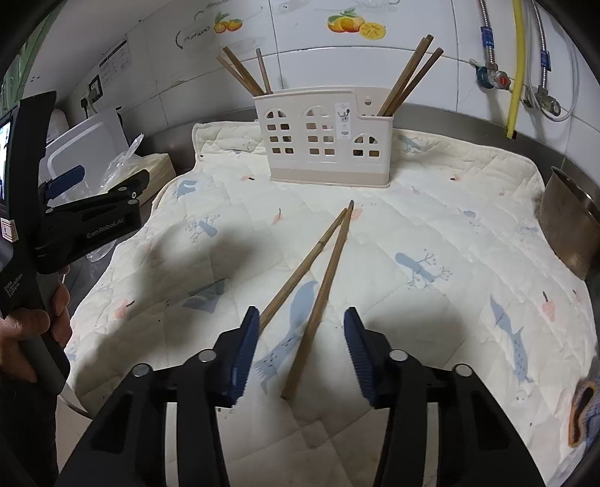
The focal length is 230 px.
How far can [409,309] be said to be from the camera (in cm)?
17.1

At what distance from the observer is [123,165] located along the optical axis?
37.3 centimetres

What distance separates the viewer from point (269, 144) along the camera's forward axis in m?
0.322

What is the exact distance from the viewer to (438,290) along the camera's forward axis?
17.9 cm

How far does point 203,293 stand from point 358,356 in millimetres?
172

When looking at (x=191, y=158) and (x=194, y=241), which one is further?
(x=191, y=158)

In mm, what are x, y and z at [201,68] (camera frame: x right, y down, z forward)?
(-210, -402, 342)

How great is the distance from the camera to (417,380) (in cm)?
6.1

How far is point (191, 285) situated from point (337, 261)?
151mm

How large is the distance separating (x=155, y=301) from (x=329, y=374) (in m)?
0.190

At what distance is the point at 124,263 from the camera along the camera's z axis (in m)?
0.259

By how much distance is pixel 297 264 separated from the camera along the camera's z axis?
0.225 m

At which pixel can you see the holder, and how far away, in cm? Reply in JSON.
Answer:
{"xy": [326, 141], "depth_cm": 28.4}

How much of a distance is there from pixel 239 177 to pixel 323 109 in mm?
195

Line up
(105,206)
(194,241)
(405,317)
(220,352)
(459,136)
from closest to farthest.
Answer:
(220,352)
(105,206)
(405,317)
(194,241)
(459,136)

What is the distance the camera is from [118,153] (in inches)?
16.25

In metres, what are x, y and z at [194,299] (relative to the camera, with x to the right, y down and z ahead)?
(-0.103, 0.044, 0.208)

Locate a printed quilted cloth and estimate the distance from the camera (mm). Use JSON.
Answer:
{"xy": [469, 232], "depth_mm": 225}

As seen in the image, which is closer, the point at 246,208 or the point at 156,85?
the point at 246,208
